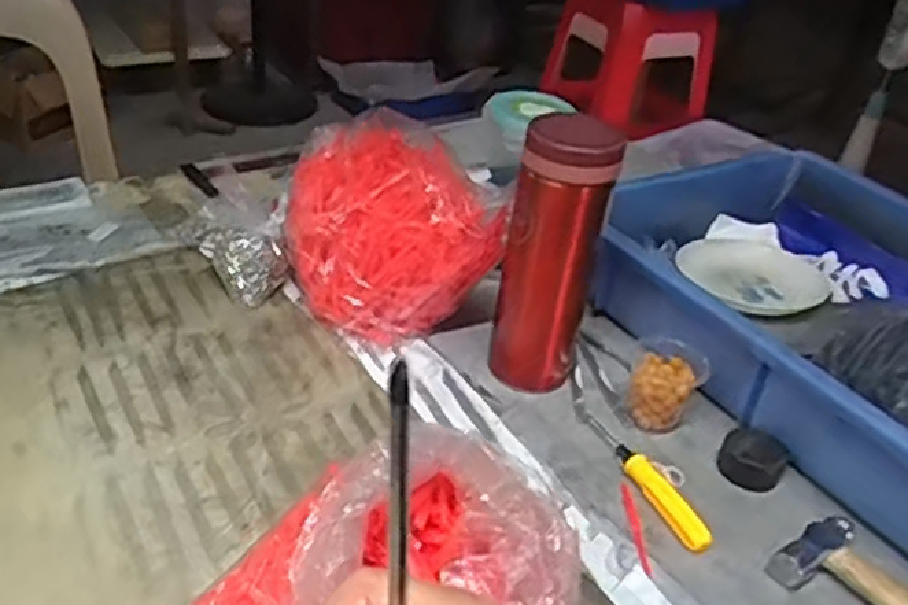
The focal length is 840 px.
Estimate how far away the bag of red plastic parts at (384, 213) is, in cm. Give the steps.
Endpoints: (387, 109), (387, 348)
Real size ≈ 18.3 cm
Apparent size = 348 − 109 = 239 px
Depth = focal length × real size ÷ apparent size = 840 × 18.3 ÷ 239 = 64.3 cm
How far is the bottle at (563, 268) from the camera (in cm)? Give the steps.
Endpoints: (583, 113), (514, 388)
Real size ≈ 18.8 cm
Apparent size = √((583 − 514)² + (388 − 113)²) = 284 px
Depth = focal length × real size ÷ apparent size = 840 × 18.8 ÷ 284 = 55.6 cm
